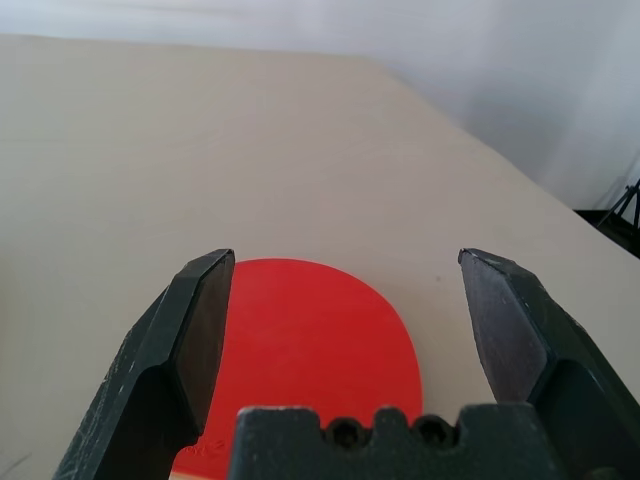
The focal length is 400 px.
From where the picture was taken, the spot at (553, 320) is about 0.08 m away.
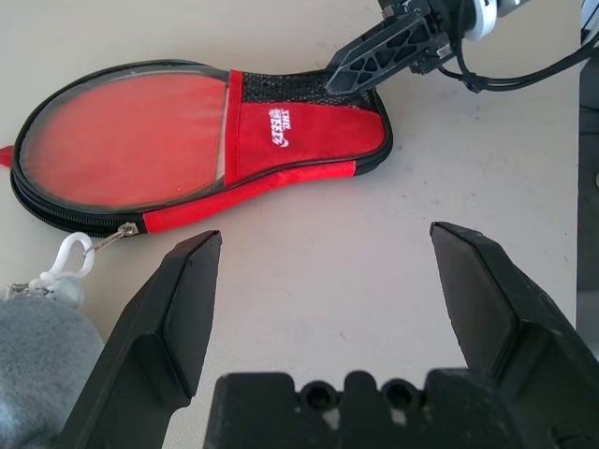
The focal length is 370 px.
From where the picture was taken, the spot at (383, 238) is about 0.24 m away.
